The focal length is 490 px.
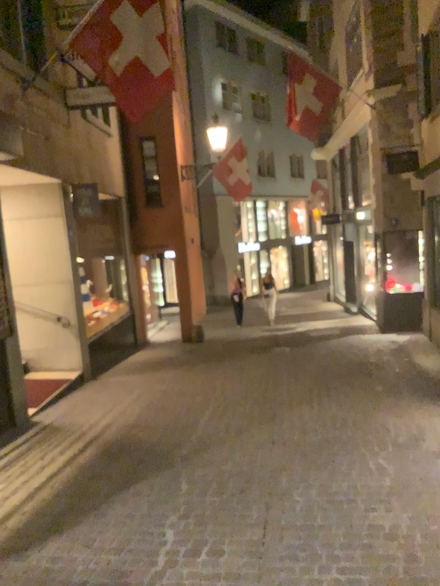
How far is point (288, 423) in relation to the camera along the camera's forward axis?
4949mm

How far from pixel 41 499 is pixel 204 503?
1200 mm

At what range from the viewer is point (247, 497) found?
3410 mm

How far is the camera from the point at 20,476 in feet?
13.1

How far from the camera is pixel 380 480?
352 cm

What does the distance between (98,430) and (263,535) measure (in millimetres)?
2543

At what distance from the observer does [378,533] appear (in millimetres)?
2850

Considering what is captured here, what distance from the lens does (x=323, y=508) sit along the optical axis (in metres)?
3.17

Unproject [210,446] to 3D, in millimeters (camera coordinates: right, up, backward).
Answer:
(-74, -1446, -4473)

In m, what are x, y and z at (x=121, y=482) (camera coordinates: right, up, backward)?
(-0.74, -1.50, -3.77)

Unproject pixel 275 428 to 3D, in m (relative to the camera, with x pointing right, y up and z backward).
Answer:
(0.55, -1.39, -4.85)

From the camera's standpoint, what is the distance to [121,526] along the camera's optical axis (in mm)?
3111

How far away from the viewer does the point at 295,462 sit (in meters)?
3.95

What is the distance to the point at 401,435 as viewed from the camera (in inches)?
172
